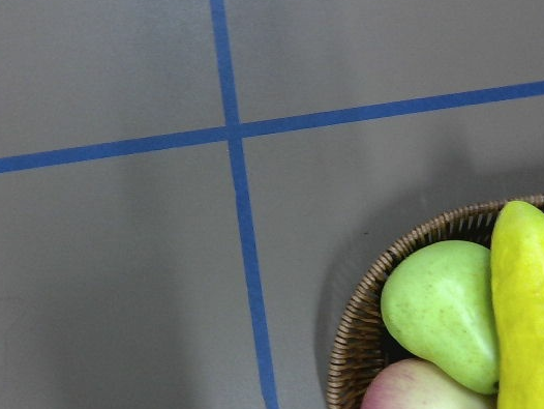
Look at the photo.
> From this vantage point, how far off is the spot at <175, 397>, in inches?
12.7 in
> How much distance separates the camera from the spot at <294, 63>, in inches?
13.2 in
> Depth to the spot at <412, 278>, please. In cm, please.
27.2 cm
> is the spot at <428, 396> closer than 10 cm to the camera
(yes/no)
no
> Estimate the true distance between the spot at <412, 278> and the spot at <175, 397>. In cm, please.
17.6 cm
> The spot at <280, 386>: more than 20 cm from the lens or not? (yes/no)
yes
